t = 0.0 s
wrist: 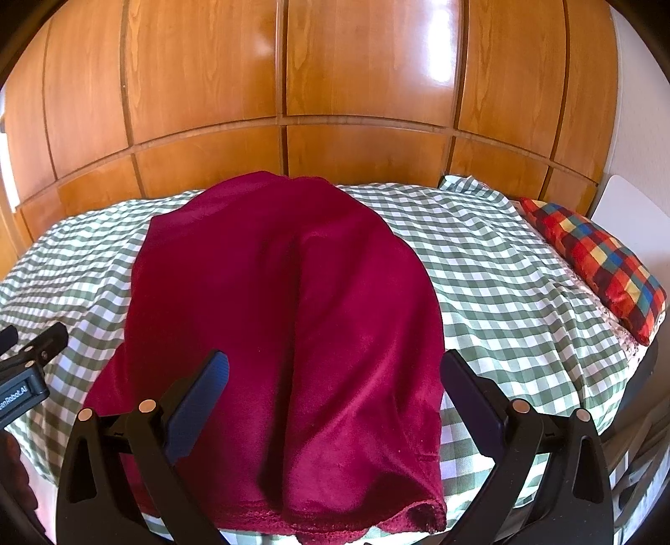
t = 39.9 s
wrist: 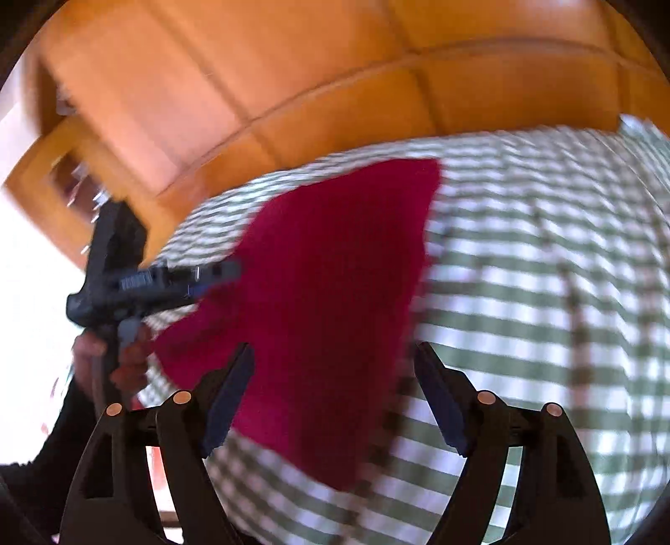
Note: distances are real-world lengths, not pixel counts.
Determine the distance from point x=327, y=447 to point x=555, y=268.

240 mm

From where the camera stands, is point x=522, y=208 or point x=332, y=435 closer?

Point x=332, y=435

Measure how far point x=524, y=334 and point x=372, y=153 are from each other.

369 mm

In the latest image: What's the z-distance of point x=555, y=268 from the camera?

160 mm

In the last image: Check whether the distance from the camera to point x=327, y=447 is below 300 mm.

Yes

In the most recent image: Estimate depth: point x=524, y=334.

152 mm

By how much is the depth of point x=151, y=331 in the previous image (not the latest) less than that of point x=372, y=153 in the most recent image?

226 mm

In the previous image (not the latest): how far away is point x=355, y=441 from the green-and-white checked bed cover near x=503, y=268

342 mm

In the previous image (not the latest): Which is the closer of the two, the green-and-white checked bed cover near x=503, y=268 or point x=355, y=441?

Point x=355, y=441

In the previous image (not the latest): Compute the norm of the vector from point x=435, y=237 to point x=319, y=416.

331 mm

